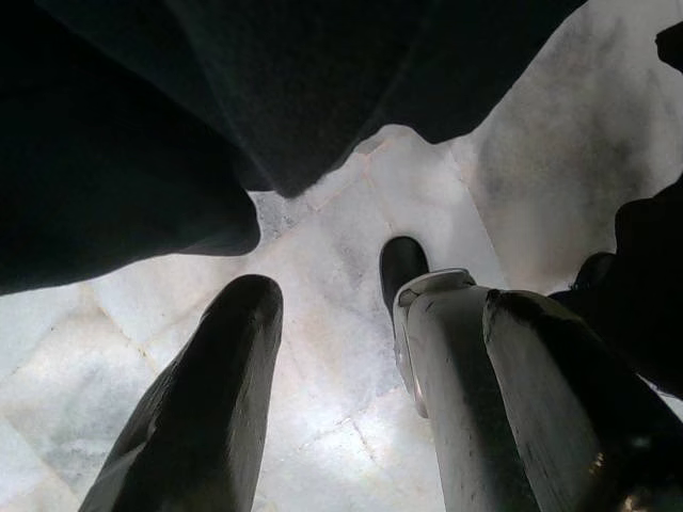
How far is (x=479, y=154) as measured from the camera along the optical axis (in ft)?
2.011

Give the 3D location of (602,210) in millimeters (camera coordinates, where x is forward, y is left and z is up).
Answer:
(615, -367, 66)

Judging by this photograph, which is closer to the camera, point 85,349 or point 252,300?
point 252,300

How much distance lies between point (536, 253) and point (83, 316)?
0.689 meters

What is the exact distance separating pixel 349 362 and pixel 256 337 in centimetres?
59.7

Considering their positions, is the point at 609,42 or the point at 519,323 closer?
the point at 519,323

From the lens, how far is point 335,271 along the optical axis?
64.2cm

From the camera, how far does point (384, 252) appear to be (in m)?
0.625

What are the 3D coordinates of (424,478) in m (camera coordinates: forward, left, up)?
(0.666, -0.122, -0.342)

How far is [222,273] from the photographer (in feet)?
2.137

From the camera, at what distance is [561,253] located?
2.044 feet

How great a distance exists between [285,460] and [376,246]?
0.362 m

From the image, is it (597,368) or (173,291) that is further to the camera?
(173,291)

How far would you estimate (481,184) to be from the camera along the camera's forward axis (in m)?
0.618

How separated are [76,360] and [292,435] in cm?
36.1

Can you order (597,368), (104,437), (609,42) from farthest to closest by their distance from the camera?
(104,437) > (609,42) > (597,368)

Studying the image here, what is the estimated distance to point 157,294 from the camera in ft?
2.162

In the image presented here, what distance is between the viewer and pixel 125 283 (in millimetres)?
659

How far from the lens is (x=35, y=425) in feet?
2.280

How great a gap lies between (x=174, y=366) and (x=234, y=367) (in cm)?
1.0

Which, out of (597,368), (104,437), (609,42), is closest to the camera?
(597,368)

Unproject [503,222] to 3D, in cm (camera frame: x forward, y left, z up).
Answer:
(62.2, -22.8, 4.9)

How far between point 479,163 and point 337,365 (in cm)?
36.1
